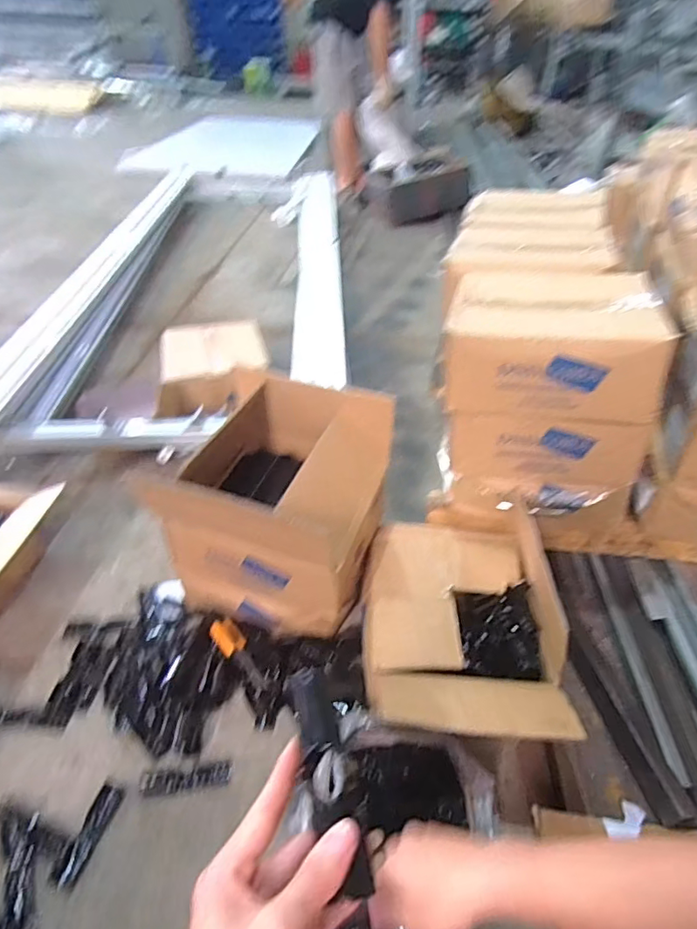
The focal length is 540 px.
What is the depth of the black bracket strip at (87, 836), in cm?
74.6
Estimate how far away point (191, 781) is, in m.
0.80
